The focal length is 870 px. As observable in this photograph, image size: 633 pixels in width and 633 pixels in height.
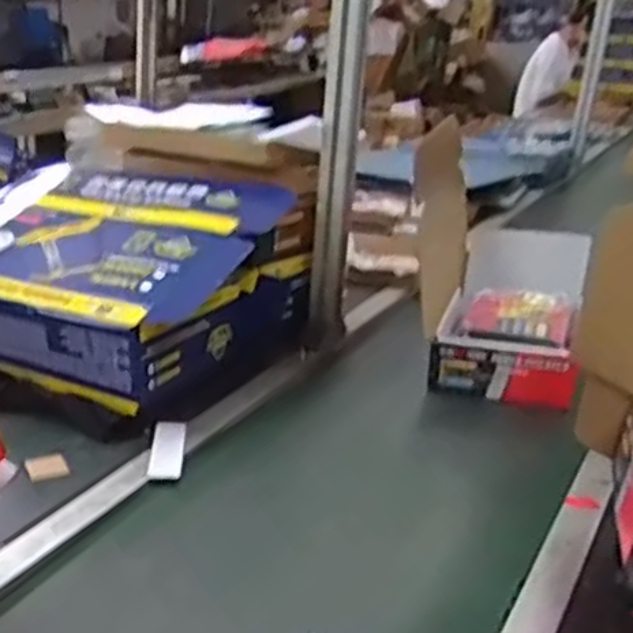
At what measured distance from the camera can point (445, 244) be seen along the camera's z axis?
5.103 ft

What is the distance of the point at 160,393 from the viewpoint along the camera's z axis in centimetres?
111.5

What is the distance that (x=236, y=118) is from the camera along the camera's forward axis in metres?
1.464

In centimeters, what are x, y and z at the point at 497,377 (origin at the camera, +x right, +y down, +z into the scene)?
(25.3, 9.1, 130.6)

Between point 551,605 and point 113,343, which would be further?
point 113,343

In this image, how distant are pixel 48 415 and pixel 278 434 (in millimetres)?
305

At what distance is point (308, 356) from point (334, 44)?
1.472 ft

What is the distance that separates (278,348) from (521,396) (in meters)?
0.357

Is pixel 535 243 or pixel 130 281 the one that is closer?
pixel 130 281

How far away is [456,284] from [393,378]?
32.0cm

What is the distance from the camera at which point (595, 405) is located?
89.0 centimetres

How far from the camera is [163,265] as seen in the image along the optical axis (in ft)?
3.797

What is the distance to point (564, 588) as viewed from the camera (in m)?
0.849

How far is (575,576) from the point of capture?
87.7 centimetres

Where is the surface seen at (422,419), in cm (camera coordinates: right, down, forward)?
(15.3, 15.4, 132.3)

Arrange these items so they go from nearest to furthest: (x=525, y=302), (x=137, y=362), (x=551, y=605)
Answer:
(x=551, y=605)
(x=137, y=362)
(x=525, y=302)

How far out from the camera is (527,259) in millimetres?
1563

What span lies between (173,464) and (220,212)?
0.447 metres

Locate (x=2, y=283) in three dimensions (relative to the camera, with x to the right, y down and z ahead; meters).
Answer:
(-0.431, -0.050, 1.161)

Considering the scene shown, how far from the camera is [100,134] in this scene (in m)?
1.442

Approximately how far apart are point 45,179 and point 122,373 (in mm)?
486

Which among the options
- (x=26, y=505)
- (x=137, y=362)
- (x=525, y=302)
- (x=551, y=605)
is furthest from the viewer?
(x=525, y=302)
